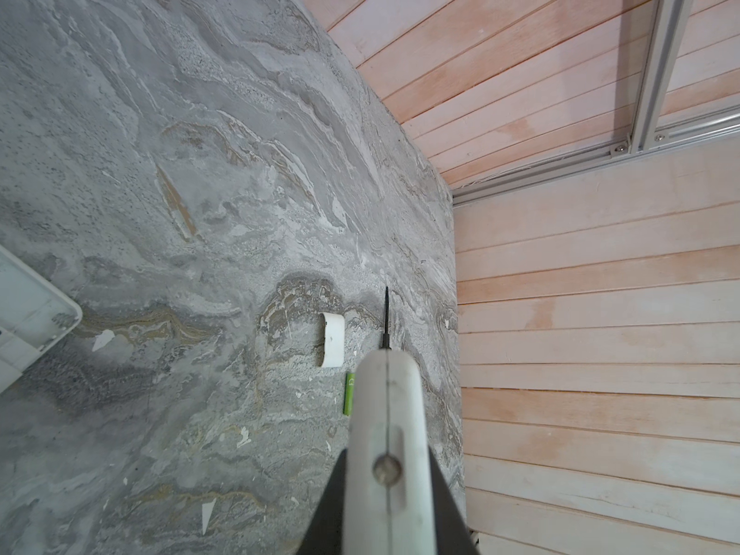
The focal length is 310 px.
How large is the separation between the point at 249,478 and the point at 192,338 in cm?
11.5

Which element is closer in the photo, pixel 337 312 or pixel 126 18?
pixel 126 18

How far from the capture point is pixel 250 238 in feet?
0.911

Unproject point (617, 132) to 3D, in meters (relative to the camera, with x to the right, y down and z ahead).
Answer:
(0.500, -0.272, 0.612)

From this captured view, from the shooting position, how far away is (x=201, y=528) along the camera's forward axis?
0.215 meters

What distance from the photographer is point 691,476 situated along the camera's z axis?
48.8cm

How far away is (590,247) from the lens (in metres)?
0.633

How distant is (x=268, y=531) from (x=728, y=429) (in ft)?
2.325

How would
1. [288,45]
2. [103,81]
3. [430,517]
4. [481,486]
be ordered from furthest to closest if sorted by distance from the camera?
1. [481,486]
2. [288,45]
3. [103,81]
4. [430,517]

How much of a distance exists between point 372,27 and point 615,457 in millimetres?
783

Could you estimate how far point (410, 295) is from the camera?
512mm

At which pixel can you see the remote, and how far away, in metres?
[385, 408], 0.069 metres

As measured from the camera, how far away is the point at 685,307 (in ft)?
1.752

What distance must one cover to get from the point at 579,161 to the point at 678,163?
166mm

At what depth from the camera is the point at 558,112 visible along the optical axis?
572 millimetres

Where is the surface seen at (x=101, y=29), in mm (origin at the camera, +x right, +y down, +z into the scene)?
(-169, -146, 209)

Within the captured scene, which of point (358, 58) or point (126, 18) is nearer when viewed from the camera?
point (126, 18)

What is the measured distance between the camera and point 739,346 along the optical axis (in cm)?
48.8
